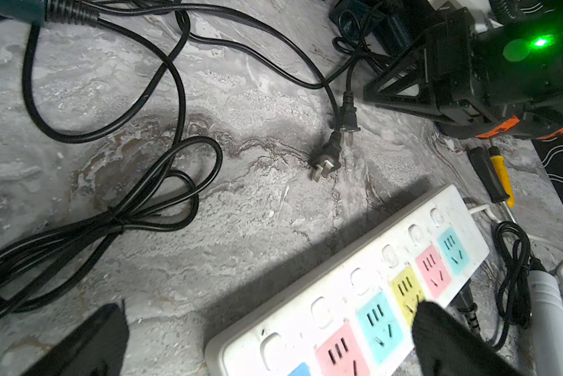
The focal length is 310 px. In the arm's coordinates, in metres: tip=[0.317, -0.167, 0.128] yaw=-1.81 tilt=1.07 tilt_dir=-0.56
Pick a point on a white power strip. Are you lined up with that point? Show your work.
White power strip: at (304, 361)
Spot straight below the gripper: (175, 326)
Gap right in the picture: about 0.071 m
Gap up in the picture: about -0.017 m
Picture right, in the arm's axes = (cos(yaw), sin(yaw)) = (cos(-1.81), sin(-1.81)) = (-0.237, -0.972)
Picture up, in the arm's axes = (-sin(yaw), cos(yaw)) = (0.972, -0.237)
Move = gap right * picture right + gap up * picture up = 0.071 * (-0.237, -0.972) + (-0.017) * (0.972, -0.237) = (-0.033, -0.065) m
New position = tip + move = (0.317, -0.167) + (-0.033, -0.065) = (0.284, -0.232) m
Length of the move = sqrt((-0.033)^2 + (-0.065)^2) = 0.073 m
Lined up (within 0.02 m)? 0.073 >= 0.02, so no
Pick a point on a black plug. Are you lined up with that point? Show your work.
Black plug: at (349, 127)
Spot straight below the gripper: (175, 326)
Gap right in the picture: about 0.143 m
Gap up in the picture: about 0.166 m
Picture right, in the arm's axes = (cos(yaw), sin(yaw)) = (cos(-1.81), sin(-1.81)) = (-0.237, -0.972)
Picture up, in the arm's axes = (-sin(yaw), cos(yaw)) = (0.972, -0.237)
Move = gap right * picture right + gap up * picture up = 0.143 * (-0.237, -0.972) + 0.166 * (0.972, -0.237) = (0.127, -0.178) m
New position = tip + move = (0.317, -0.167) + (0.127, -0.178) = (0.444, -0.345) m
Length of the move = sqrt(0.127^2 + (-0.178)^2) = 0.219 m
Lined up (within 0.02 m)? 0.219 >= 0.02, so no
